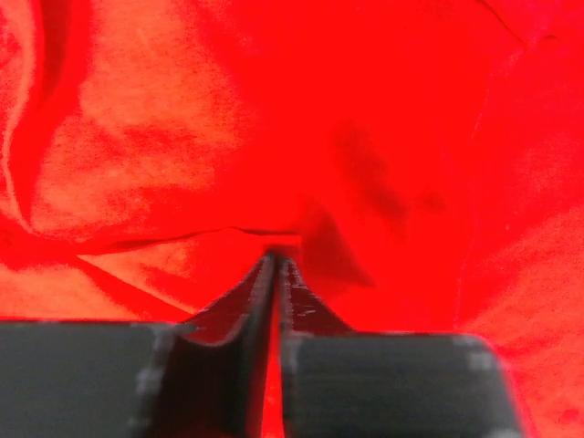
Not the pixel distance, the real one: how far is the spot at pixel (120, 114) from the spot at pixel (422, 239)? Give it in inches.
5.2 inches
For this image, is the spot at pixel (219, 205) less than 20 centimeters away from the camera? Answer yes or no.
yes
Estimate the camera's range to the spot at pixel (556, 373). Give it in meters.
0.201 meters
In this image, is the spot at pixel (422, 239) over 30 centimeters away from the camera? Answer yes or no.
no
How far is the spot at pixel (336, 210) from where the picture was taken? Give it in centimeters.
14.7 centimeters
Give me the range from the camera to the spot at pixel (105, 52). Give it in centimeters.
11.5 centimeters
